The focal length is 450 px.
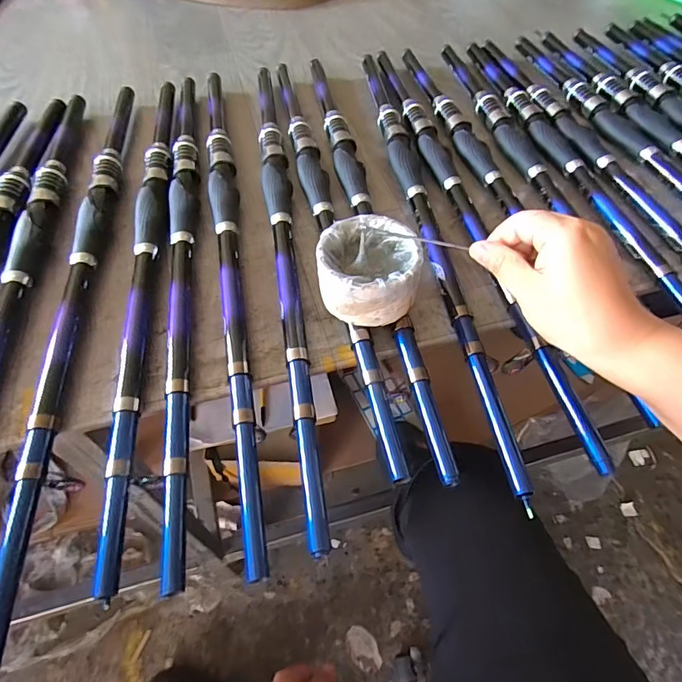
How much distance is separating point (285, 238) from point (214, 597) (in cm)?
84.7

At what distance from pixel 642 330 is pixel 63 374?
40.5 centimetres

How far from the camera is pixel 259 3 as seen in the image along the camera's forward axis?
0.866 m

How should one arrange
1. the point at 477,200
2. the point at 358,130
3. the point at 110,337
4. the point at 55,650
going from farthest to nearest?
1. the point at 55,650
2. the point at 358,130
3. the point at 477,200
4. the point at 110,337

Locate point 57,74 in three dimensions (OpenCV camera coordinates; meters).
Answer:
(-0.432, -0.406, 0.683)

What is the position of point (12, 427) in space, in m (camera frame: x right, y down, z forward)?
(-0.249, 0.066, 0.339)

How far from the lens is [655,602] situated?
0.934m

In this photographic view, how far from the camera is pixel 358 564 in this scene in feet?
3.217

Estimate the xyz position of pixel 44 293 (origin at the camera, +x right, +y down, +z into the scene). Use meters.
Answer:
(-0.277, -0.045, 0.419)

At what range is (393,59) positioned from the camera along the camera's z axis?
27.01 inches

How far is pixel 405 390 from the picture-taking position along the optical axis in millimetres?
1070

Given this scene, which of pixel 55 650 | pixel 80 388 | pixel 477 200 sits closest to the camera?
pixel 80 388

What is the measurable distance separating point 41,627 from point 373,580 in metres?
0.684

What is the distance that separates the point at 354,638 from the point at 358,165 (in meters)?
0.902

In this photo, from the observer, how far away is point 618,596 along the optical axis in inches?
37.08

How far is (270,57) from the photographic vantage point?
28.36 inches

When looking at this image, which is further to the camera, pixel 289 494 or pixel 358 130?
pixel 289 494

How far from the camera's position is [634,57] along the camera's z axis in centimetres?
68.2

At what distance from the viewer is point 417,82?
2.080ft

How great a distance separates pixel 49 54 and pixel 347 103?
1.684ft

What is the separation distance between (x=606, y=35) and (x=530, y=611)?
0.861m

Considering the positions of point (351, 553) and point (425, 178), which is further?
point (351, 553)

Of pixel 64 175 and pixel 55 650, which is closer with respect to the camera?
pixel 64 175
